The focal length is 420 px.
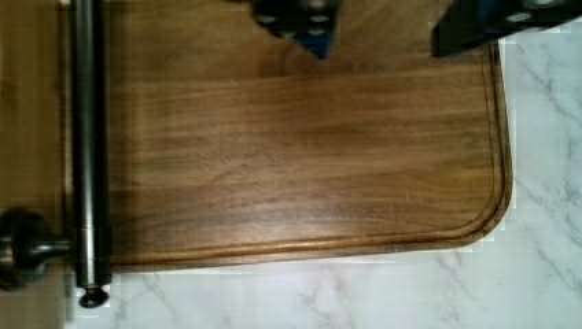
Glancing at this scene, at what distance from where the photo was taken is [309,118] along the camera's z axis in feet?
1.136

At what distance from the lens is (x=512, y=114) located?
1.169 feet

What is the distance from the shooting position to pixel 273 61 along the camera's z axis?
0.350m

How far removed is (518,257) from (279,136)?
0.221 metres

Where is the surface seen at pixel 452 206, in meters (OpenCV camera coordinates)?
(0.125, 0.037, 0.342)

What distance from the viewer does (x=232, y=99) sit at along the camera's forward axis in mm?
347

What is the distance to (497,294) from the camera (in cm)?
34.9

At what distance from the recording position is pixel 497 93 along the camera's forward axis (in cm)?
35.4

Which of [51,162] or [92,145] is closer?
[92,145]

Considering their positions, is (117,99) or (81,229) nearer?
(81,229)

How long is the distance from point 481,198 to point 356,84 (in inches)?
5.39

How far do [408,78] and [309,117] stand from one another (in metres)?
0.088

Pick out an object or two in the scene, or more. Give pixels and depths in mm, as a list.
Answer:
- dark tray [309,158]: 343 mm

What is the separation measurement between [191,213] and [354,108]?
15.6cm

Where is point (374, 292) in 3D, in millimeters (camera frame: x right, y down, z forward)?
(63, 109, 348)

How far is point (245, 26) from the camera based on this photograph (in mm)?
352

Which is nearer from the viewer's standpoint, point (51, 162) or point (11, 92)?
point (11, 92)

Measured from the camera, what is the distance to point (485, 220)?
34.5 cm
